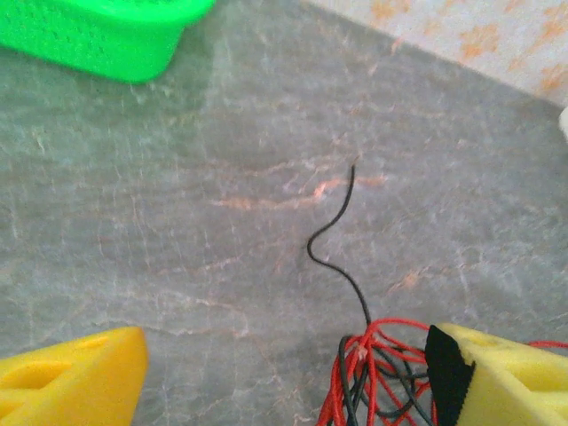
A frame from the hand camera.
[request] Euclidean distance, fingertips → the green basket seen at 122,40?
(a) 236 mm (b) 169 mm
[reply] (a) 236 mm
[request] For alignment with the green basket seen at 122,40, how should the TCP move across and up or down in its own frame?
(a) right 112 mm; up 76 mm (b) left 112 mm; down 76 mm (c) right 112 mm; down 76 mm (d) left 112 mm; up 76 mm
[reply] (d) left 112 mm; up 76 mm
